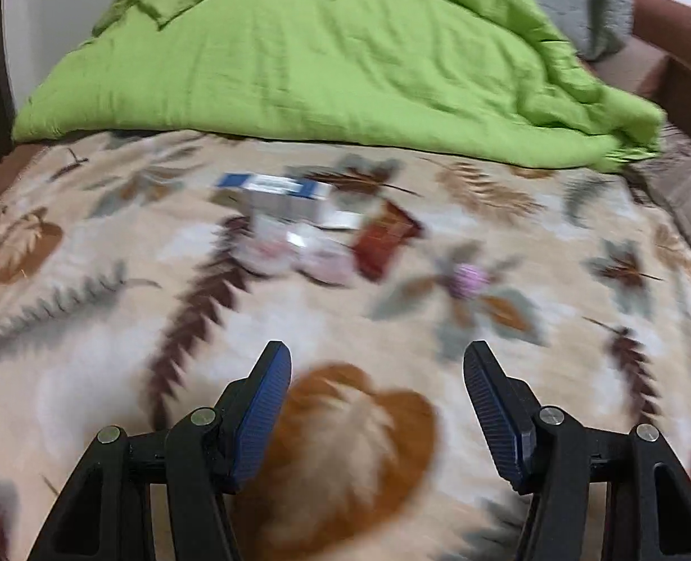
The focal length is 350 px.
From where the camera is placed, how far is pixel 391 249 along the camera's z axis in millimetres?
299

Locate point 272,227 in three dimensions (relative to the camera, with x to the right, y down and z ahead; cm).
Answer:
(-5.7, -4.0, 26.3)

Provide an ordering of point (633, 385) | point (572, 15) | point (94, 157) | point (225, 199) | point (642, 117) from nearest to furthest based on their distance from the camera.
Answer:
point (633, 385), point (225, 199), point (94, 157), point (642, 117), point (572, 15)

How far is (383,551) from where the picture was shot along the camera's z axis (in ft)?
0.48

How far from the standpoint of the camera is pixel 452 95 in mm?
486

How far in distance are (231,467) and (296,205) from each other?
268 mm

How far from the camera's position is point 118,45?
36.6 cm

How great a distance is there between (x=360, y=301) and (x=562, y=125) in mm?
549

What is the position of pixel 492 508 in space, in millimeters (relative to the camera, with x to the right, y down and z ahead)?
(85, 142, 164)

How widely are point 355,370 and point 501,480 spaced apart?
0.410 feet

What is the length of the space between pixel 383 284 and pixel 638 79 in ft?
3.07

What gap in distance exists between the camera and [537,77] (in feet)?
1.67

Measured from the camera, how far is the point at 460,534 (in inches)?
6.03

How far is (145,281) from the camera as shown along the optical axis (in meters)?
0.25

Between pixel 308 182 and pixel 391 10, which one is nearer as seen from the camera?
pixel 308 182

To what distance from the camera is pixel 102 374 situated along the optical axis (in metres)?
0.20

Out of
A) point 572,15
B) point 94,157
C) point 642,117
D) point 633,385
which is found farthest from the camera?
point 572,15

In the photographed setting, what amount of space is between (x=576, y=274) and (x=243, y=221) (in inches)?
14.00

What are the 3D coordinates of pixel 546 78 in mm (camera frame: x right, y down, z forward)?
(392, -400, 515)

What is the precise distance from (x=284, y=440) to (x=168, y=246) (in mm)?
196

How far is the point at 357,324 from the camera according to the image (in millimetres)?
262

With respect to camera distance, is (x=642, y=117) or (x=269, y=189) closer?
(x=269, y=189)
